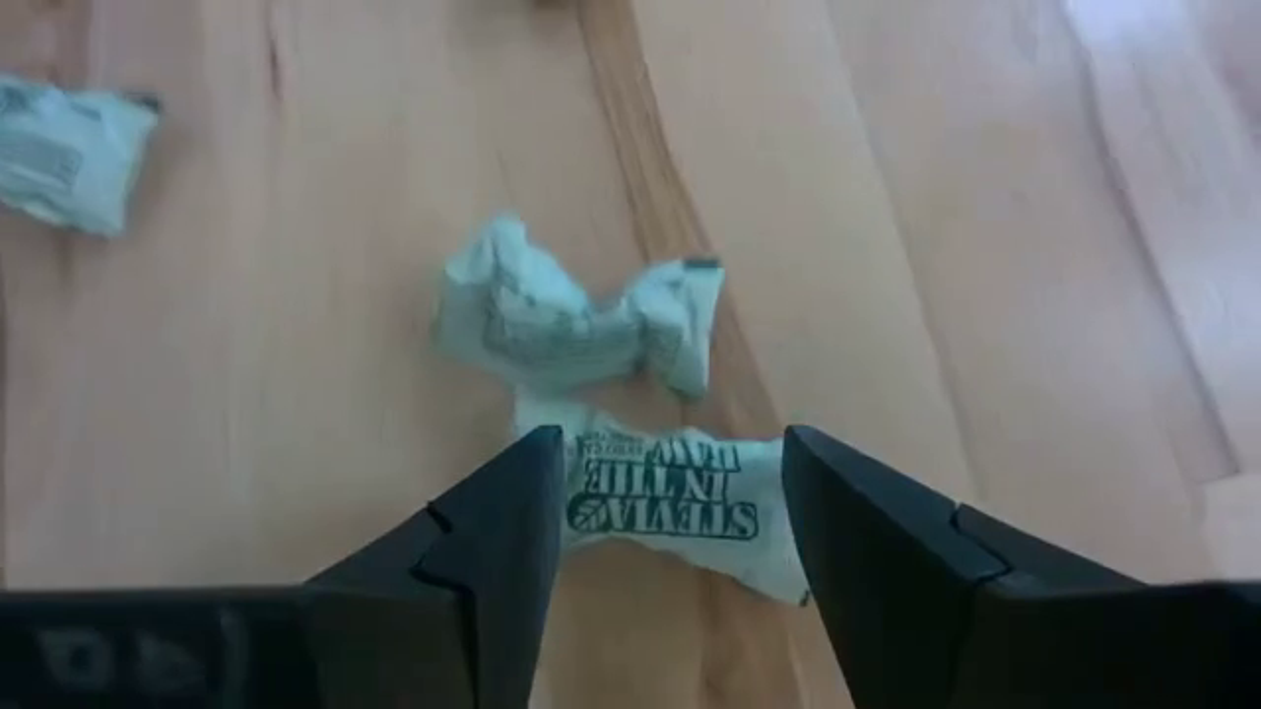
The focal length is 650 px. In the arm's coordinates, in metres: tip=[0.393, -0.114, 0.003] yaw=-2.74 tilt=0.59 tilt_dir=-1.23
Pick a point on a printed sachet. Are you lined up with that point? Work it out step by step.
Printed sachet: pixel (661, 505)
Where the gripper would land: (684, 462)
Offset right in the picture ≈ -0.004 m
Offset up in the picture ≈ -0.007 m
Picture right, in the arm's axes = (cos(yaw), sin(yaw)) = (cos(-2.74), sin(-2.74)) = (-0.920, -0.391)
Picture up, in the arm's axes = (-sin(yaw), cos(yaw)) = (0.391, -0.920)
Move = offset right · picture right + offset up · picture up = -0.004 · (-0.920, -0.391) + (-0.007) · (0.391, -0.920) = (0.001, 0.008) m
Target = tip + move = (0.393, -0.114) + (0.001, 0.008) = (0.394, -0.106) m
Length of the move = √(0.001² + 0.008²) = 0.008 m
Lined up (within 0.02 m)? 0.008 < 0.02, so yes
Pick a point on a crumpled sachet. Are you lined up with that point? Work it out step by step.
Crumpled sachet: pixel (572, 314)
Where the gripper would land: (684, 462)
Offset right in the picture ≈ -0.020 m
Offset up in the picture ≈ 0.026 m
Picture right, in the arm's axes = (cos(yaw), sin(yaw)) = (cos(-2.74), sin(-2.74)) = (-0.920, -0.391)
Picture up, in the arm's axes = (-sin(yaw), cos(yaw)) = (0.391, -0.920)
Move = offset right · picture right + offset up · picture up = -0.020 · (-0.920, -0.391) + 0.026 · (0.391, -0.920) = (0.029, -0.016) m
Target = tip + move = (0.393, -0.114) + (0.029, -0.016) = (0.422, -0.130) m
Length of the move = √(0.029² + (-0.016)²) = 0.033 m
Lined up (within 0.02 m)? 0.033 ≥ 0.02, so no
